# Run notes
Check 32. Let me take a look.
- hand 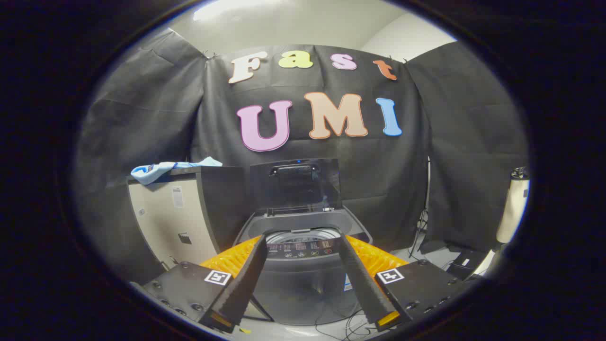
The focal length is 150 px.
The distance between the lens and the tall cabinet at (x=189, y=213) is 0.280m.
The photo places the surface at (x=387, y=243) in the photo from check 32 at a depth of 0.924m.
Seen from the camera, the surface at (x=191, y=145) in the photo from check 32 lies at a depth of 0.753m.
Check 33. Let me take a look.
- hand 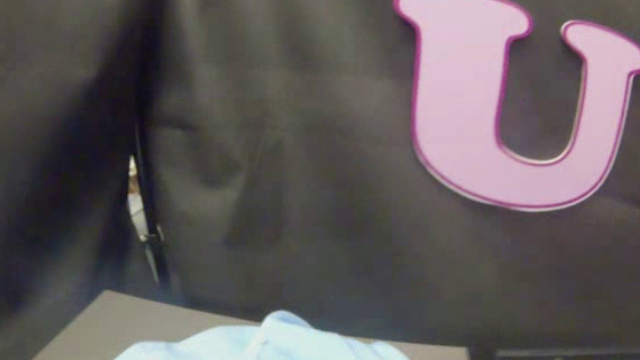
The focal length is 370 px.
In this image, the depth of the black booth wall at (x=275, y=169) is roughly 0.466m.
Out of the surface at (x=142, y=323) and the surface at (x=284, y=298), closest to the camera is the surface at (x=142, y=323).
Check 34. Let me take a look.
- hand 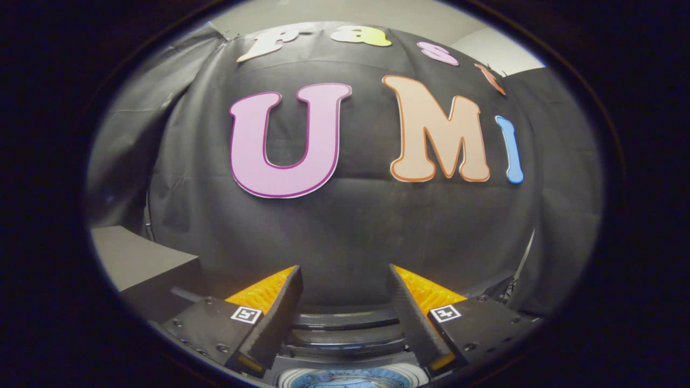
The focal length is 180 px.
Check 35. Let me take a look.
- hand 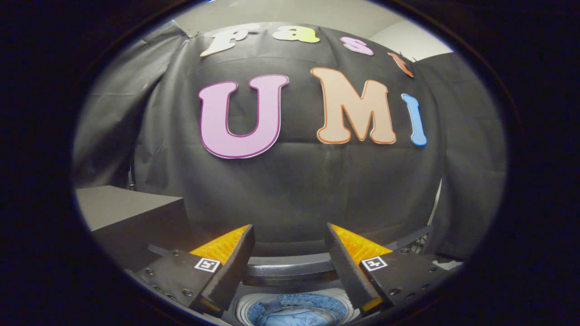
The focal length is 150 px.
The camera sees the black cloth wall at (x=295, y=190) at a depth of 0.424m.
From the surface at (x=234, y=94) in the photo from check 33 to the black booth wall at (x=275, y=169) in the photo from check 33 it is 0.118m.
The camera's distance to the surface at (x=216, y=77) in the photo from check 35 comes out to 0.370m.
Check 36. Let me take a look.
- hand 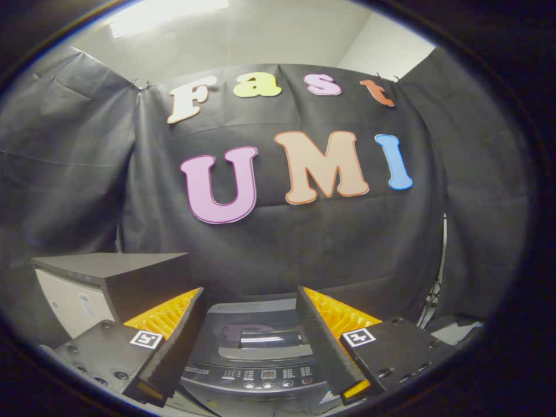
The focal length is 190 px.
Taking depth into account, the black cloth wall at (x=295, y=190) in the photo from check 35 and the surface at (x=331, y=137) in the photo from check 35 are 0.210m apart.
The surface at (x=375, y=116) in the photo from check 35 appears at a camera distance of 0.446m.
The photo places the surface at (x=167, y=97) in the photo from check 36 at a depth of 0.667m.
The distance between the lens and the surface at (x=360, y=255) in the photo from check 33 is 0.496m.
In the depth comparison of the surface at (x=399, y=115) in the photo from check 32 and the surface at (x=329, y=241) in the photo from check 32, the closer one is the surface at (x=329, y=241) in the photo from check 32.
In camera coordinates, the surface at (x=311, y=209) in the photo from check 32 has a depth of 0.635m.
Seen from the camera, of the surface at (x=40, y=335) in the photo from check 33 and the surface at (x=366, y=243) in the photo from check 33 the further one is the surface at (x=366, y=243) in the photo from check 33.
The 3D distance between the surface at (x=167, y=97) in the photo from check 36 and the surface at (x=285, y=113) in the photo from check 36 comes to 0.604m.
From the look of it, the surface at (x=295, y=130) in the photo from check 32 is 0.815m from the camera.
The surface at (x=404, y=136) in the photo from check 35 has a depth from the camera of 0.478m.
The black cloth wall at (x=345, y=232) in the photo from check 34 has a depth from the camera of 0.293m.
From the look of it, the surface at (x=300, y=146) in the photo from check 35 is 0.417m from the camera.
